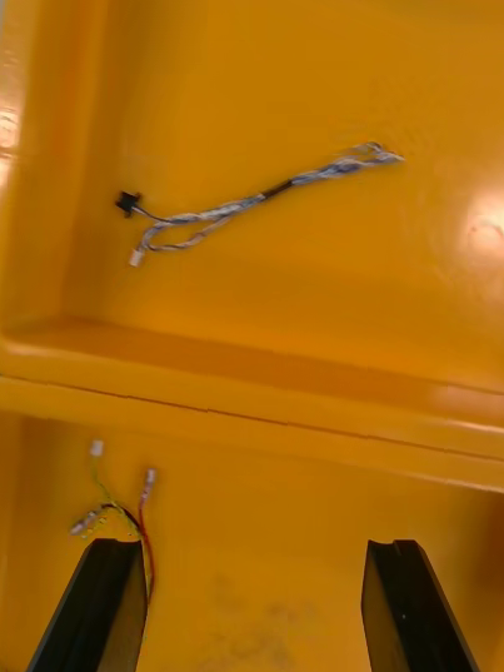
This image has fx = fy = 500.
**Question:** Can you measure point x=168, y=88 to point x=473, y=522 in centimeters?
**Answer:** about 30.4 centimeters

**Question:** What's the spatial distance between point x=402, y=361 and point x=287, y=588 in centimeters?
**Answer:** about 15.1 centimeters

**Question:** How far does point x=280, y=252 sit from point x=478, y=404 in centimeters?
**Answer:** about 13.1 centimeters

